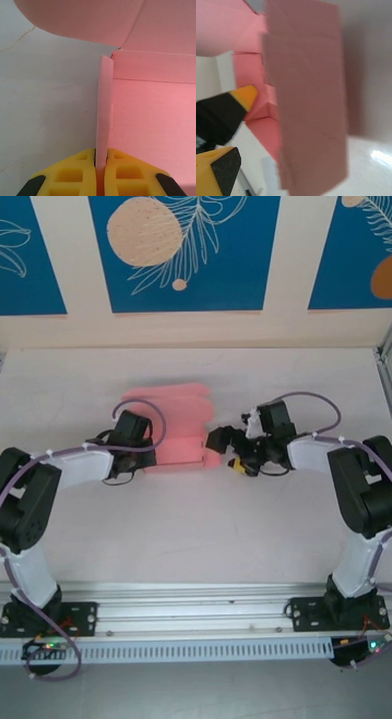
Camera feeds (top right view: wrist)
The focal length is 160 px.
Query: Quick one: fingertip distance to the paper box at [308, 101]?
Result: 0.035 m.
